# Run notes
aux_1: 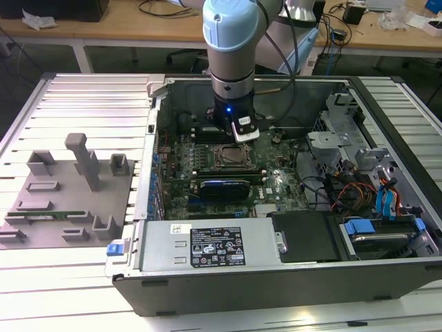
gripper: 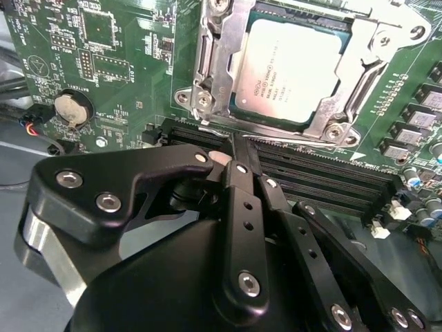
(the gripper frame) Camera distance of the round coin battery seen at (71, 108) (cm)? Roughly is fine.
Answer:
Roughly 16 cm from the viewpoint.
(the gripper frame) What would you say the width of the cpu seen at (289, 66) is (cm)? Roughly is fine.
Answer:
4 cm or so.
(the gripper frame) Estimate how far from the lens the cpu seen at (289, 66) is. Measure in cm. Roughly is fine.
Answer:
Roughly 12 cm.
